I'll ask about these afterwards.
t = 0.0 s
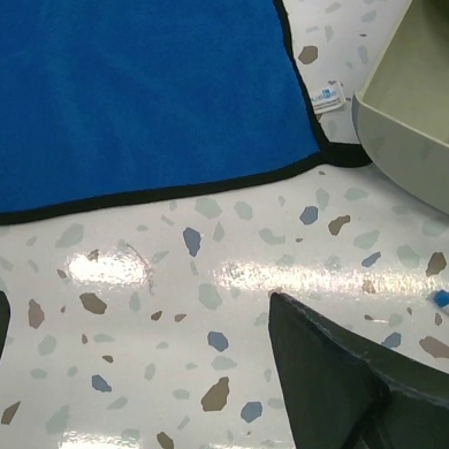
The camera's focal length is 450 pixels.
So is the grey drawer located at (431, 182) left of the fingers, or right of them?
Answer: right
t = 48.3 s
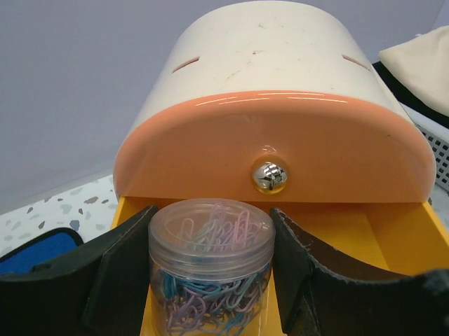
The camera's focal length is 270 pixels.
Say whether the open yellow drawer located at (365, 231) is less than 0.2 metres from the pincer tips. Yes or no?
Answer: Yes
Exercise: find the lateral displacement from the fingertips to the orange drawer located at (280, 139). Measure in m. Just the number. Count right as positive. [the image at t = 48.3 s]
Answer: 0.037
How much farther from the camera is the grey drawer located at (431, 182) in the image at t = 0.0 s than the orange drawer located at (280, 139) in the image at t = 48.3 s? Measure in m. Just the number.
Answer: 0.136
